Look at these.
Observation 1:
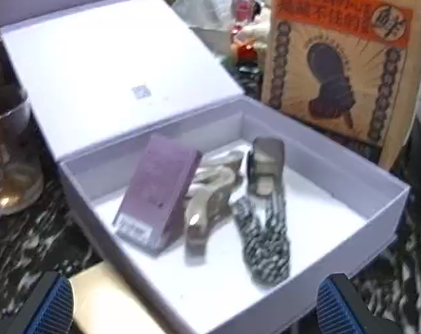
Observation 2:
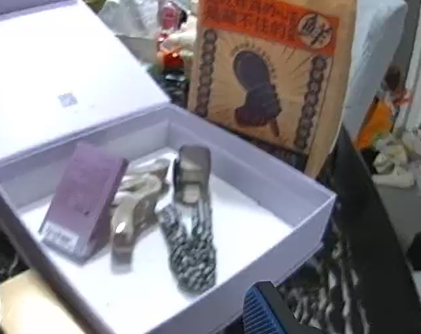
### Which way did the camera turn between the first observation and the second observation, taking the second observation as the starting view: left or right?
Left.

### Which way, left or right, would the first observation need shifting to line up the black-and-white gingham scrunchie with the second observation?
Left.

